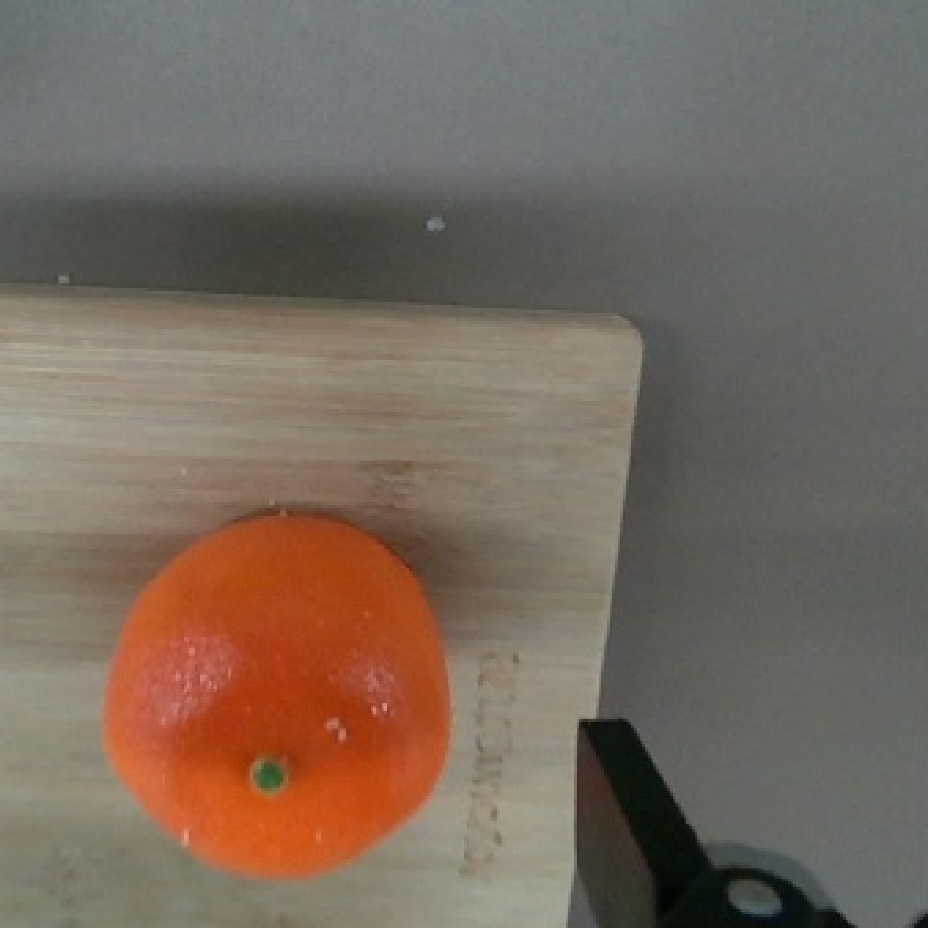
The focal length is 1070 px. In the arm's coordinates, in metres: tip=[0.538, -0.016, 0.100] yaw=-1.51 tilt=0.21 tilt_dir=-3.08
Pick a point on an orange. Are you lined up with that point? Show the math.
Orange: pixel (278, 701)
Going straight down, the gripper lands at: (281, 559)
Offset right in the image ≈ 0.000 m
Offset up in the image ≈ -0.018 m
Image right, in the arm's axes = (cos(yaw), sin(yaw)) = (cos(-1.51), sin(-1.51)) = (0.061, -0.998)
Image up, in the arm's axes = (-sin(yaw), cos(yaw)) = (0.998, 0.061)
Move = offset right · image right + offset up · image up = 0.000 · (0.061, -0.998) + (-0.018) · (0.998, 0.061) = (-0.018, -0.001) m
Goal = tip + move = (0.538, -0.016) + (-0.018, -0.001) = (0.520, -0.017) m
Distance to move = √((-0.018)² + (-0.001)²) = 0.018 m
Lined up (within 0.02 m)? 0.018 < 0.02, so yes
